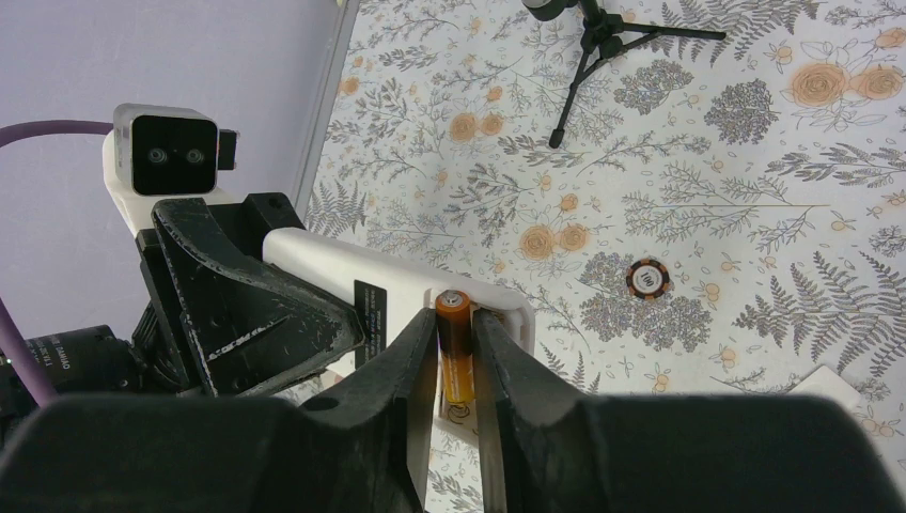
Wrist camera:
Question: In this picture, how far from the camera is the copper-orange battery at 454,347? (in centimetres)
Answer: Looks like 14.4 centimeters.

